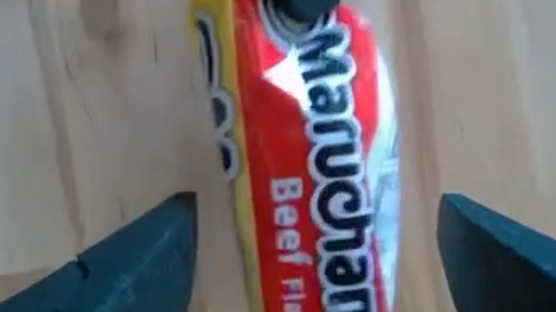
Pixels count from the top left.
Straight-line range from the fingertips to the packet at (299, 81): 1.3 inches.
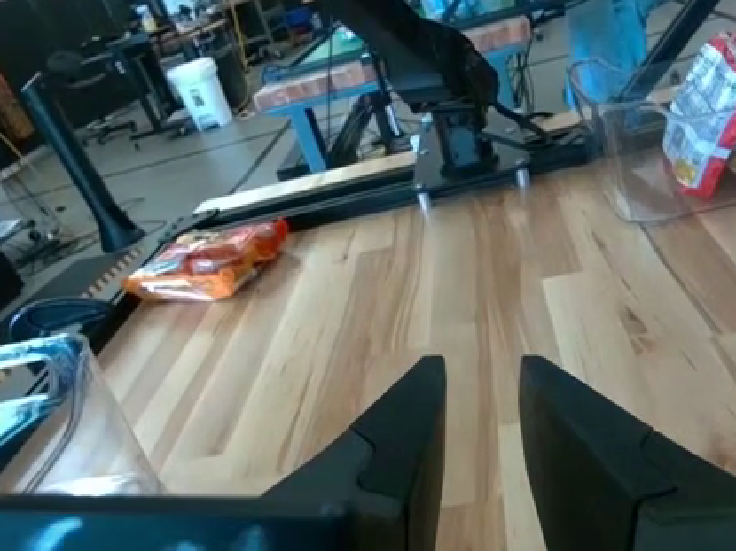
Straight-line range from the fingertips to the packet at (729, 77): 16.6 inches.
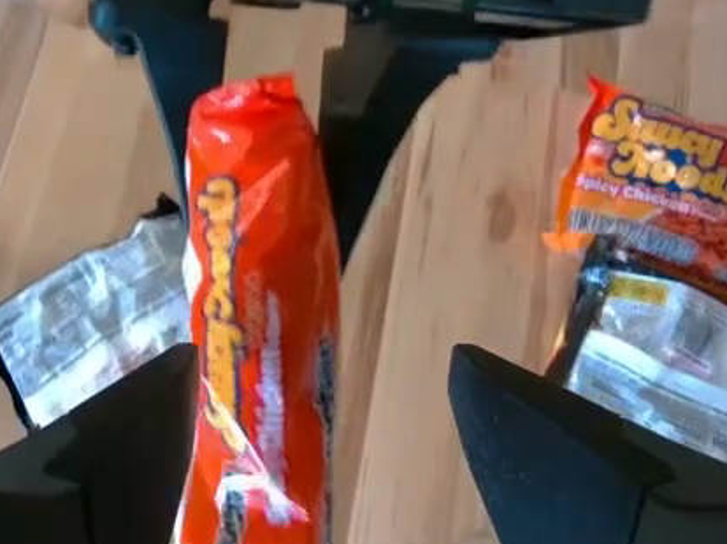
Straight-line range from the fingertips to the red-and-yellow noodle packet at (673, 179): 12.8 inches.
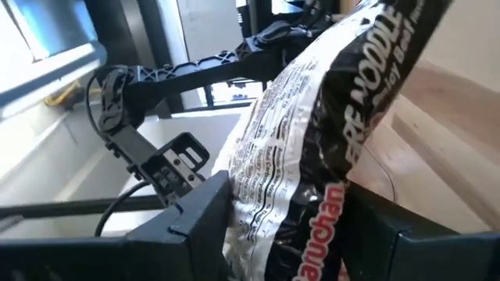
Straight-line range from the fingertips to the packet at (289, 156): 1.3 inches.
